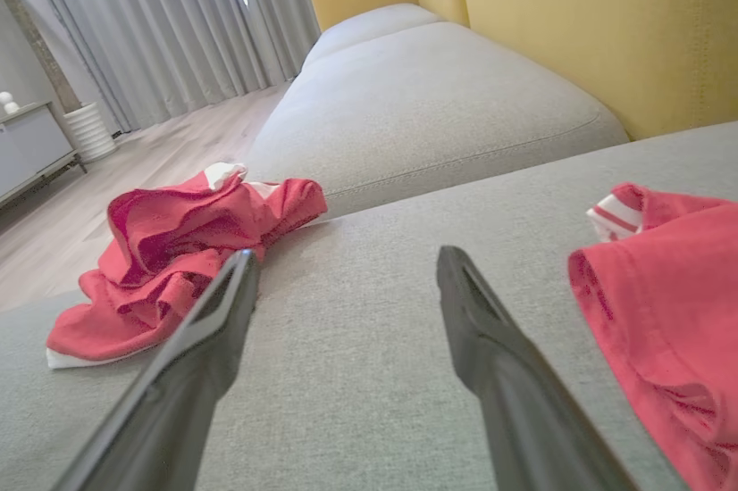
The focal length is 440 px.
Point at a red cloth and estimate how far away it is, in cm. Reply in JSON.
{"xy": [184, 224], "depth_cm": 30.3}
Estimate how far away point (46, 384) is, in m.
0.29
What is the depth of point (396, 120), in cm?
61.2
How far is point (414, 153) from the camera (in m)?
0.54
